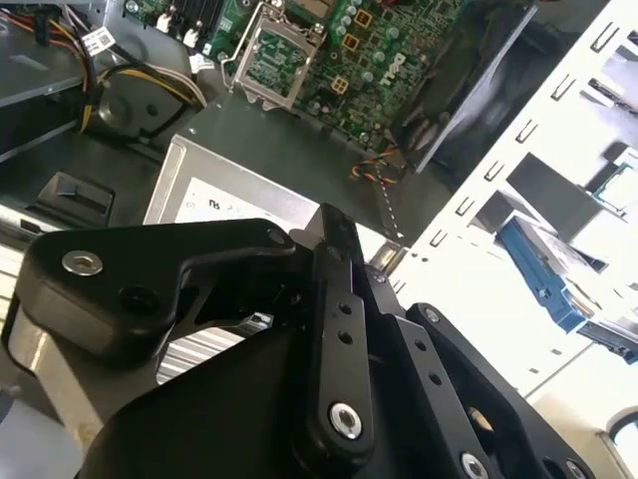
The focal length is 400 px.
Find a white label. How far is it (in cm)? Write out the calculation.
Position in the image: (98, 40)
Edge pixels: (85, 48), (111, 34)
Apparent size = sqrt((111 - 85)**2 + (48 - 34)**2) = 30 px
Actual size ~ 2.1 cm
Depth = focal length * actual size / apparent size = 400 * 2.1 / 30 = 28.0 cm
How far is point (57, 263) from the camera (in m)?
0.068
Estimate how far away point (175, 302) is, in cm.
7.4
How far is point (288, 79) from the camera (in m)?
0.321
